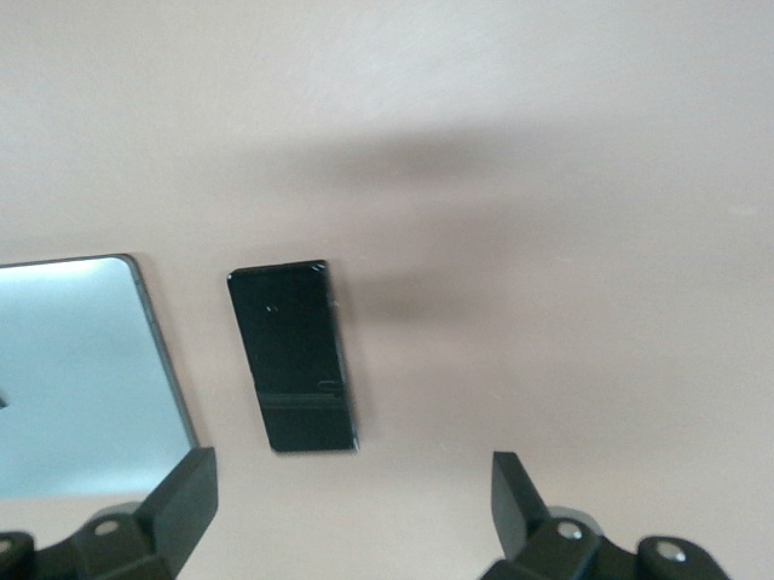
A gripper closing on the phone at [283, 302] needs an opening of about 72 mm.
